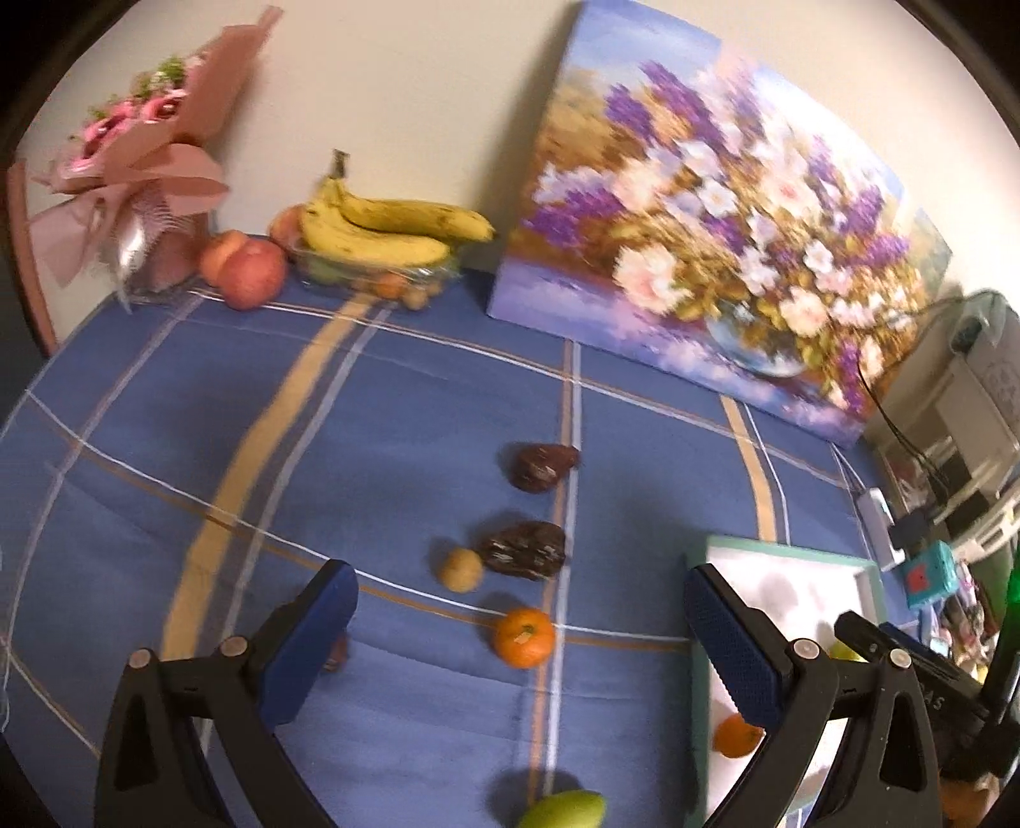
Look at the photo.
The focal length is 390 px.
- width of the small yellow fruit in scene (inches): 1.1
- real distance the small yellow fruit at (463, 568) to the flower painting at (720, 267) (inches): 15.0
